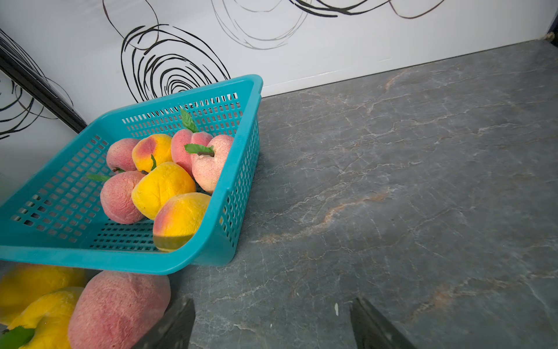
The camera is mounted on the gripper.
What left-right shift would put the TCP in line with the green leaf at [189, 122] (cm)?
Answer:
Should be 13.8 cm to the left.
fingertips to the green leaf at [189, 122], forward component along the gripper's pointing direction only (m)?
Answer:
That'd be 0.251 m.
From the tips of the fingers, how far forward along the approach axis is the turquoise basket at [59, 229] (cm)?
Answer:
17.2 cm forward.
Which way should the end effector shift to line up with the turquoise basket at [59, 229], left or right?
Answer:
My answer: left.
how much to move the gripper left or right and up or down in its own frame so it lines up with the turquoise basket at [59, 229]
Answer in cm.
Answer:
It's 33.8 cm to the left and 12.2 cm down in the gripper's frame.
